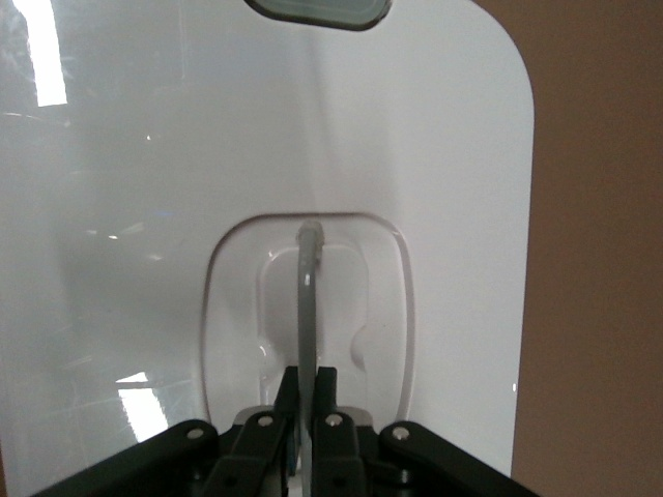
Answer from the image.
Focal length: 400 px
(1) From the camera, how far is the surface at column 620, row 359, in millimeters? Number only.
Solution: 337
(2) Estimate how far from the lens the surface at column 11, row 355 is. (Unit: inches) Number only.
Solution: 4.9
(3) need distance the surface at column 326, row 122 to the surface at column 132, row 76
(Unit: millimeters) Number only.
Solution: 66
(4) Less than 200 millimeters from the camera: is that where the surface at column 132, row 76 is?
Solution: Yes
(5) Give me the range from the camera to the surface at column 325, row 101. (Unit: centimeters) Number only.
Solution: 14.4
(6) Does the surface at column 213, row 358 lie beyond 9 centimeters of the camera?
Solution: Yes
